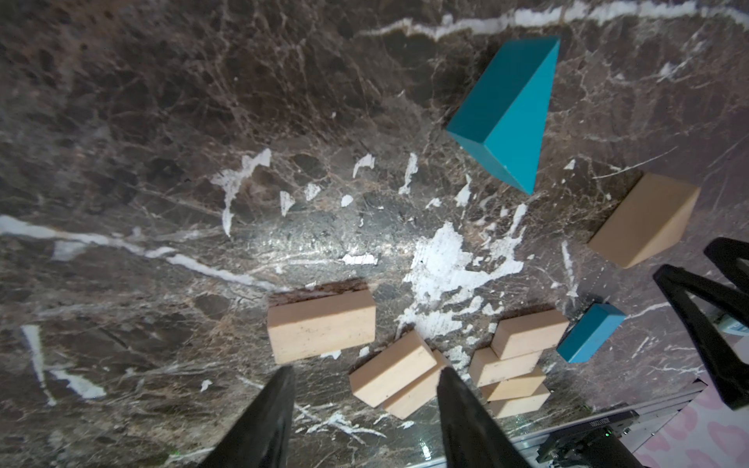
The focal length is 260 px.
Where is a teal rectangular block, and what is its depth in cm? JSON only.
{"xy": [602, 319], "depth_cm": 23.3}
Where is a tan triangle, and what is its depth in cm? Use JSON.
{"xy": [669, 234], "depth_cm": 16.8}
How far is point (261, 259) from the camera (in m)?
0.133
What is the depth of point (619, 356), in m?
0.320
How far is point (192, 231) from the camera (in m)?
0.117
